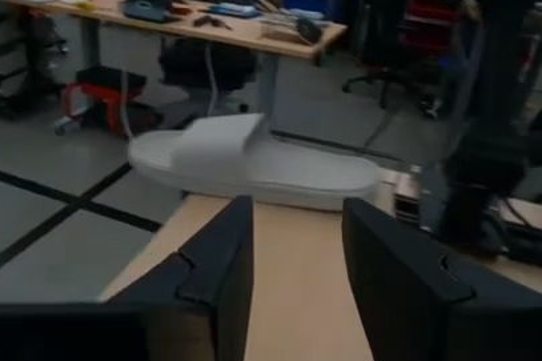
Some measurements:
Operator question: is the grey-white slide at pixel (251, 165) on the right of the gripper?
no

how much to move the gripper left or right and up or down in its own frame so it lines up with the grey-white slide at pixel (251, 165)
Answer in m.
left 0.020 / down 0.110

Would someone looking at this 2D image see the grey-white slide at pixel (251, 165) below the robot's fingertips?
no

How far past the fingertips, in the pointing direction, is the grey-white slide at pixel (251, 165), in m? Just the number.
0.299

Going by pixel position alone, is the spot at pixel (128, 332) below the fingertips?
yes

